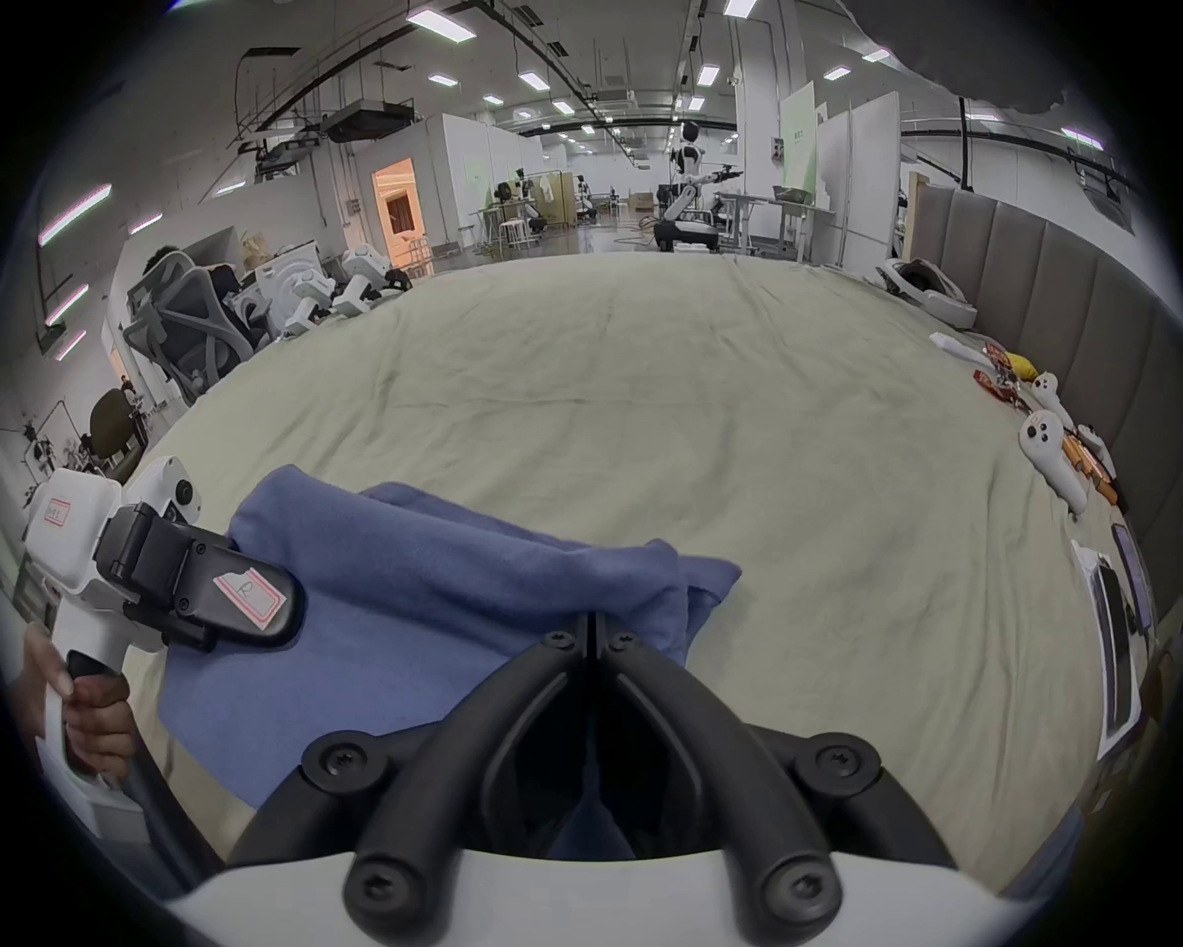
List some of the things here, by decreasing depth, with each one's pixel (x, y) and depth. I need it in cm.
- white mobile robot: [586, 211], 548.8 cm
- white table: [491, 218], 499.1 cm
- white table: [738, 232], 324.3 cm
- white mobile robot: [681, 222], 309.5 cm

